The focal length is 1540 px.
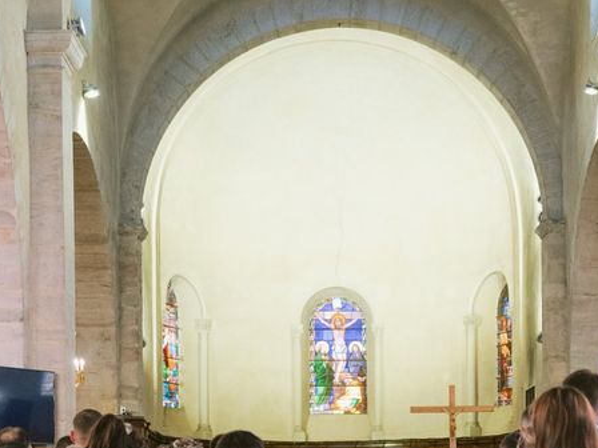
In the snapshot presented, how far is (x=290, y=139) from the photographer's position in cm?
2513

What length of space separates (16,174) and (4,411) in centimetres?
217

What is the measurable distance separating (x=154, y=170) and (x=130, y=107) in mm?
2599

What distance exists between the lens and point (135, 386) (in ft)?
63.9

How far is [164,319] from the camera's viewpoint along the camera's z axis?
2444 cm

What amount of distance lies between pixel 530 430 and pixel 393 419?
19717 millimetres

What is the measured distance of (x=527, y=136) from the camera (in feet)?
64.7

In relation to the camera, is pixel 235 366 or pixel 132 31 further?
pixel 235 366

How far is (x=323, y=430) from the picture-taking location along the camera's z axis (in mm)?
25546

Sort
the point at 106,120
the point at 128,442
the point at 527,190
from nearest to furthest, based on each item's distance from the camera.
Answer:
the point at 128,442 → the point at 106,120 → the point at 527,190

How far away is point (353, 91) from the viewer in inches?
975

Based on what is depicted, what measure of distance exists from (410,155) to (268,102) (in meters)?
2.48

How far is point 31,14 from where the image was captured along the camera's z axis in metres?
13.8

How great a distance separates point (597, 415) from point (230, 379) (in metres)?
20.3

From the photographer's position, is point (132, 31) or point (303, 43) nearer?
point (132, 31)

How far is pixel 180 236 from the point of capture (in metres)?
24.7

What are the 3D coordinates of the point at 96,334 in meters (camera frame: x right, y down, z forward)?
(-2.49, 1.36, 19.11)

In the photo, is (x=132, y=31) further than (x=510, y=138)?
No

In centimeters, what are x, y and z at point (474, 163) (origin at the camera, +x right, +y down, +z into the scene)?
(281, -97, 2466)

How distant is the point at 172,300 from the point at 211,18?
20.4 ft

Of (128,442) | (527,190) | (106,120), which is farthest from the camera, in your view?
(527,190)

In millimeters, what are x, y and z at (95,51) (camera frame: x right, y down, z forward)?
(-2344, -1991, 17786)

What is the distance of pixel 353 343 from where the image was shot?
2591 centimetres
